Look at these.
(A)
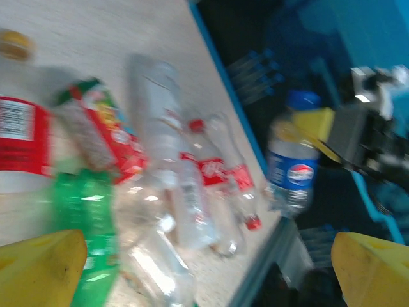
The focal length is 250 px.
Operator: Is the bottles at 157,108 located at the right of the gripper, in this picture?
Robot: no
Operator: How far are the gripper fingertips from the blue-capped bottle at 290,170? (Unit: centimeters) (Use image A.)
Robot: approximately 22.9 cm
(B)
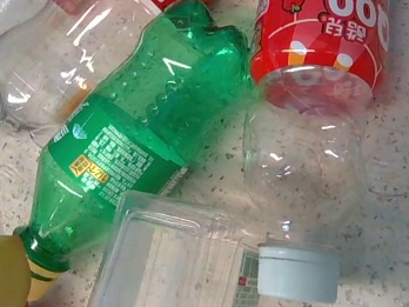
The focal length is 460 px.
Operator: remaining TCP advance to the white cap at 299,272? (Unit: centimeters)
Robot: approximately 4.8 cm
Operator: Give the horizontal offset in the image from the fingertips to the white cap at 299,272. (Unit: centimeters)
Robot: 2.0 cm right
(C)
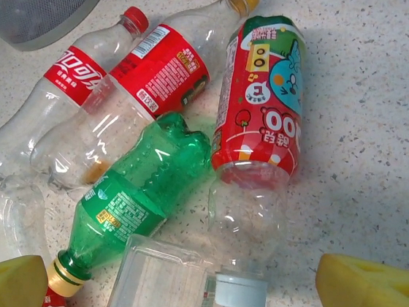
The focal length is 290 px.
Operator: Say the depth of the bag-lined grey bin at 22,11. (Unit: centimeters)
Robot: approximately 38.9 cm
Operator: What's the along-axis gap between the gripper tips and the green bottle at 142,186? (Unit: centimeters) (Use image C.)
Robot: approximately 10.6 cm
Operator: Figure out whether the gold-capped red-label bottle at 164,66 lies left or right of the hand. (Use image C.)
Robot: left
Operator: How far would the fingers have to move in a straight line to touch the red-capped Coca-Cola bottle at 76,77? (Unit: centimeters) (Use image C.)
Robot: approximately 25.4 cm
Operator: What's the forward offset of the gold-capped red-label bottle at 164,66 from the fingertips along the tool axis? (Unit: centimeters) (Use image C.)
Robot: approximately 17.6 cm
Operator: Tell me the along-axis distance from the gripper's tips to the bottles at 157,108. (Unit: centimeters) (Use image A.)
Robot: approximately 28.3 cm
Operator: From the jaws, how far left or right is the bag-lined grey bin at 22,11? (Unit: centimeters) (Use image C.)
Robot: 21.5 cm left
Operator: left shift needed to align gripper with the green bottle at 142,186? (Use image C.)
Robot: yes
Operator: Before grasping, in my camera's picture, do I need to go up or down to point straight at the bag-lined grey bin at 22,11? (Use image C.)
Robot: up
